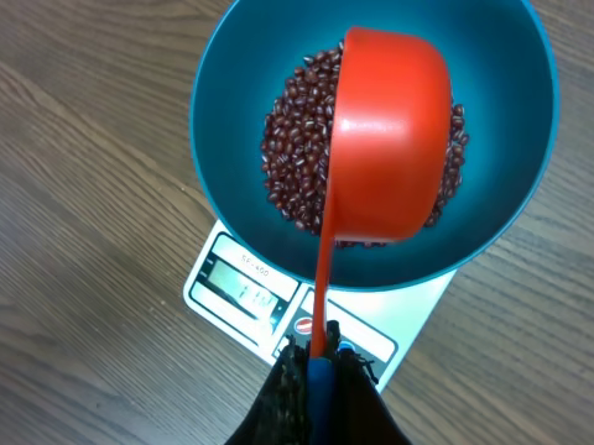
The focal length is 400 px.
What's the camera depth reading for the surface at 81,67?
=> 14 inches
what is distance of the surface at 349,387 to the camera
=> 3 inches
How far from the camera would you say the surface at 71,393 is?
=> 13 inches
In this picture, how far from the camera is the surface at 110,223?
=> 13 inches
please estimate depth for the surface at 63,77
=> 14 inches
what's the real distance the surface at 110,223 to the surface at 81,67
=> 5 inches
